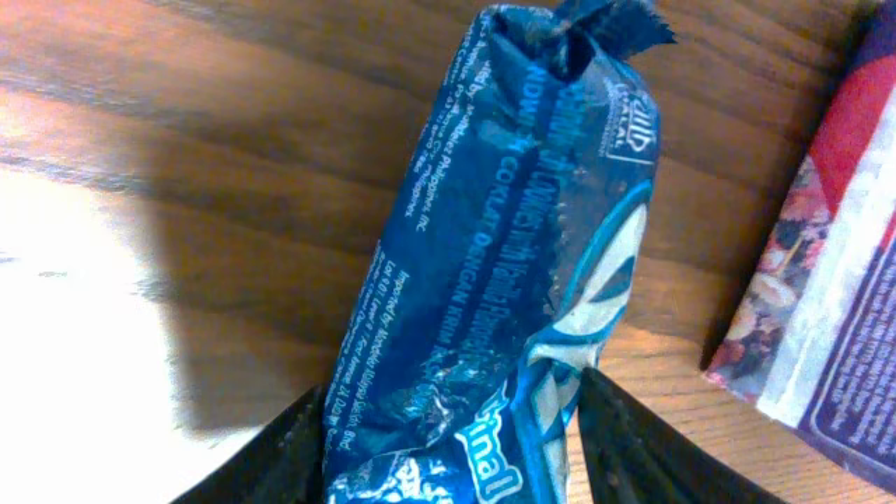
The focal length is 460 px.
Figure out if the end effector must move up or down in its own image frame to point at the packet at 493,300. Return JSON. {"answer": "up"}
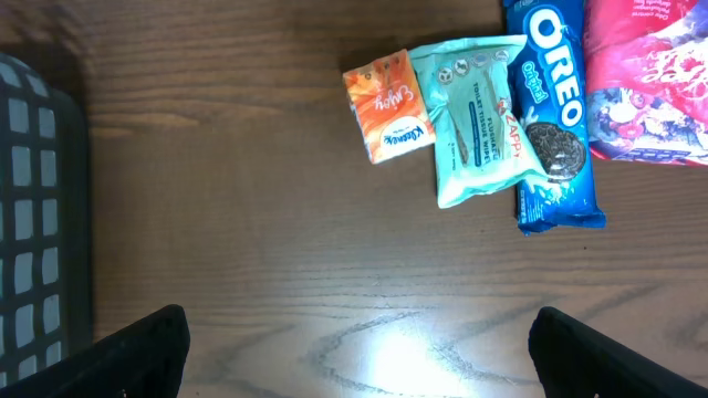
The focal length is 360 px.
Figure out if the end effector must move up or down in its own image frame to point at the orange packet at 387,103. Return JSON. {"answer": "up"}
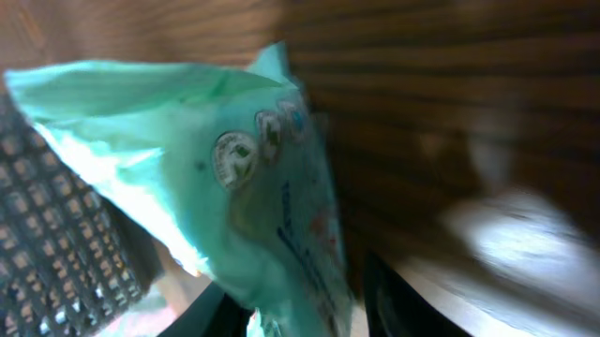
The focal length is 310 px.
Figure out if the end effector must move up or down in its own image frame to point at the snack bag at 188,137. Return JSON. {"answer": "up"}
